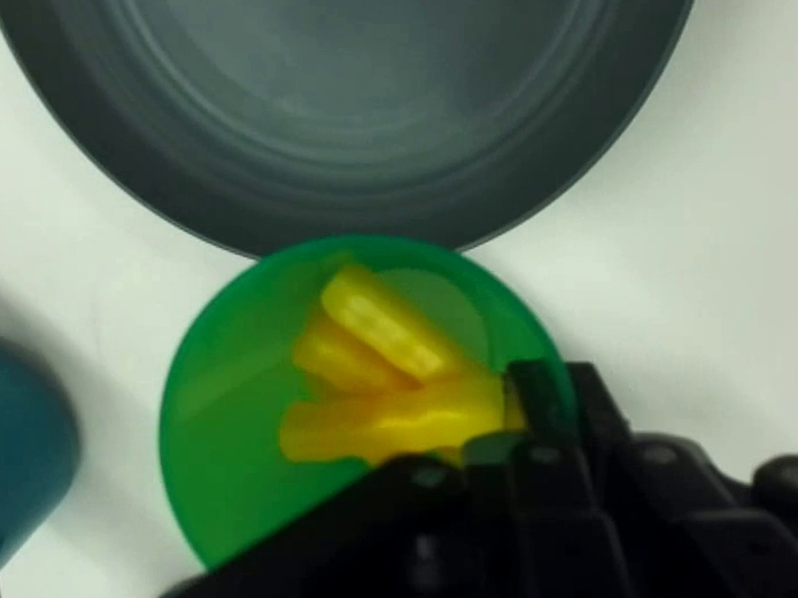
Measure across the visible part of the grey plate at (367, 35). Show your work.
True span ~ 22.8 cm
Opposite edges: (28, 76), (658, 76)
Span in the image = 658 - 28 = 630 px
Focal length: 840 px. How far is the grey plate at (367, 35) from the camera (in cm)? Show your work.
Depth = focal length * true span / span in the image = 840 * 22.8 / 630 = 30.4 cm
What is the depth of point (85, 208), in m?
0.374
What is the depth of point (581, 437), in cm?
14.1
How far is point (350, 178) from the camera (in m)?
0.330
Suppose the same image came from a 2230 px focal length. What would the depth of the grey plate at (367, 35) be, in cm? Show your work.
Depth = focal length * true span / span in the image = 2230 * 22.8 / 630 = 80.7 cm
